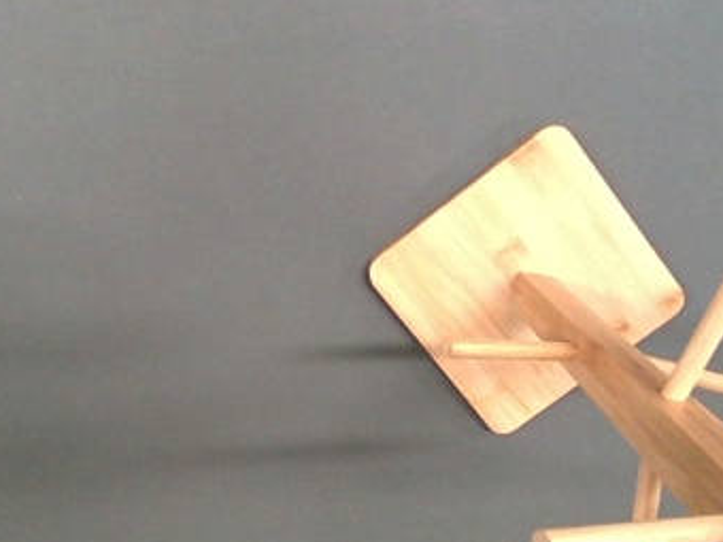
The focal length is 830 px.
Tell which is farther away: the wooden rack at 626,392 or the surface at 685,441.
The wooden rack at 626,392
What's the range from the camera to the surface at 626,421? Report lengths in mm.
376 mm
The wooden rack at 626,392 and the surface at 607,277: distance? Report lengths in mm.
205 mm
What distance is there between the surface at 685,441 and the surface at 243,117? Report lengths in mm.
335 mm
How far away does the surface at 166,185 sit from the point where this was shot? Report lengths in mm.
542 mm
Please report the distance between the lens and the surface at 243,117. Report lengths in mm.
538 mm
